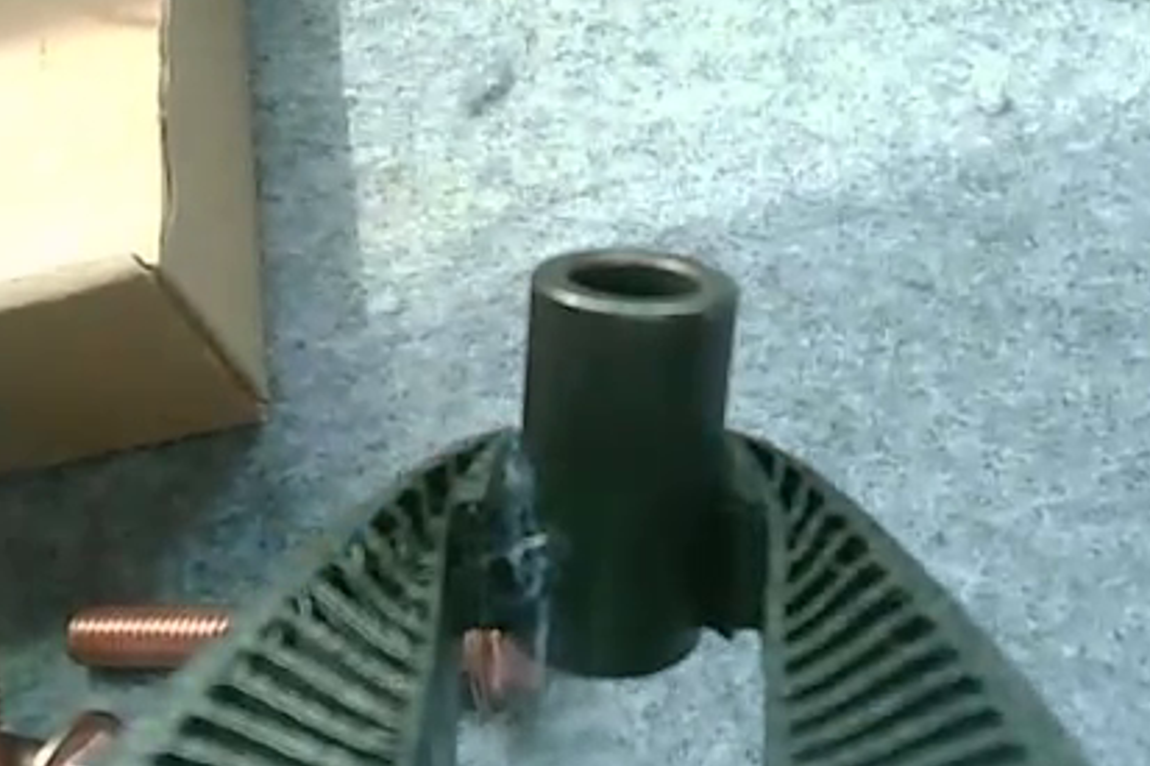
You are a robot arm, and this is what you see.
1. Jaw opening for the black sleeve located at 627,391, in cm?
1.9 cm
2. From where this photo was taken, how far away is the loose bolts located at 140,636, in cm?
19.3 cm
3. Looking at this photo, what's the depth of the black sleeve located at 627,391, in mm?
110 mm
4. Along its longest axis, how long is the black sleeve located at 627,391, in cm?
4.0 cm
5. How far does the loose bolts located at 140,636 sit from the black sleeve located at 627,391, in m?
0.123 m
